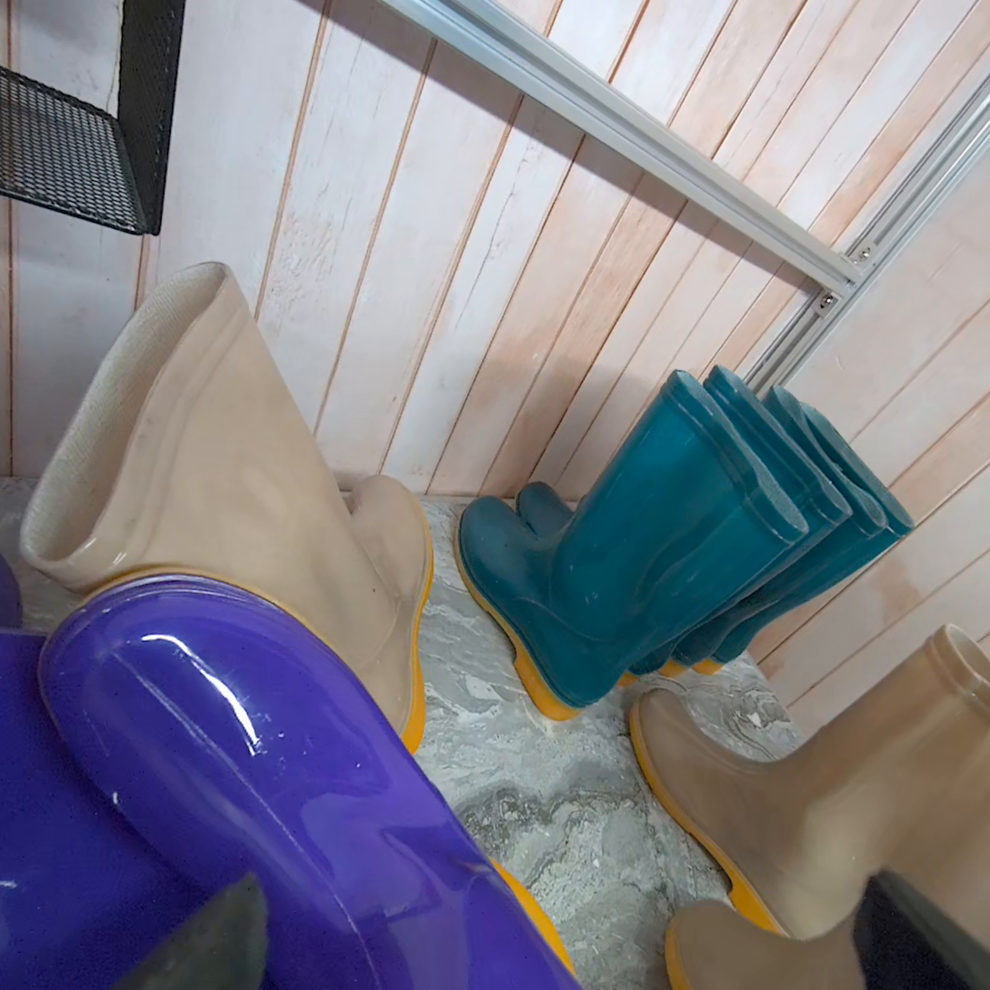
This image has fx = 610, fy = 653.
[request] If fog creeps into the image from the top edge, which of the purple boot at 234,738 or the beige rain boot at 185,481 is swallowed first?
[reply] The beige rain boot.
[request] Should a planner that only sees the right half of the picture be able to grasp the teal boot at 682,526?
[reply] Yes.
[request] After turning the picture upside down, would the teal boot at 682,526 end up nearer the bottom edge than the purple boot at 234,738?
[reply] Yes.
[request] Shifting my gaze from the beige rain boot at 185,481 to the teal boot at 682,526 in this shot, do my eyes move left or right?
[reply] Right.
